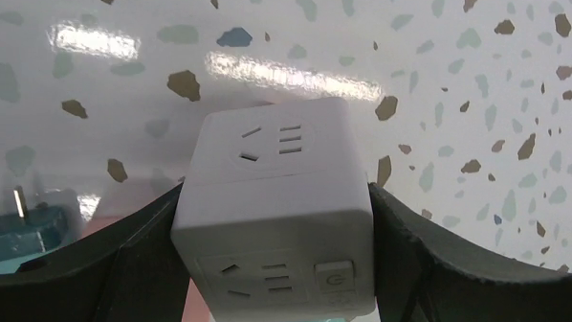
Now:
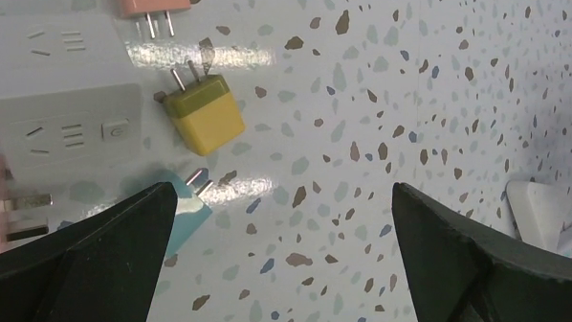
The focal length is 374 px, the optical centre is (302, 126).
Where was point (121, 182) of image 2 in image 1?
hidden
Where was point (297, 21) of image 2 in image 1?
[479, 143]
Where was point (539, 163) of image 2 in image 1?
out of view
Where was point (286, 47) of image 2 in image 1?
[462, 170]
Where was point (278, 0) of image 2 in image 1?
[466, 120]
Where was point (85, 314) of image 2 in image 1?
on the gripper
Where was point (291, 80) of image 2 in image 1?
[459, 206]
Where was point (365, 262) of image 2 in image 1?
out of view
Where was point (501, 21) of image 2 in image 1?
out of view
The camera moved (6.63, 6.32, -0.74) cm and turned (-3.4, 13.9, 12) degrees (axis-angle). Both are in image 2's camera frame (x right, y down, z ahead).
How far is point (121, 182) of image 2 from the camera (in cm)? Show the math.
Match in image 1: hidden, so can't triangulate
Depth ≈ 24.7 cm
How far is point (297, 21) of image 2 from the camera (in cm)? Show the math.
Match in image 1: (479, 143)
Lens distortion: small
With the camera's turn undone = (479, 143) rotated by (3.4, -13.9, -12) degrees = (376, 95)
Parallax in x = 376 - 297 = 79 px
Pixels from centre = 376 - 302 = 74 px
Depth = (focal length · move right - pixels from centre · move ahead) / parallax = (374 · 6.63 - 74 · (-0.74)) / 79 = (2479.62 - (-54.76)) / 79 = 2534.38 / 79 = 32.1 cm
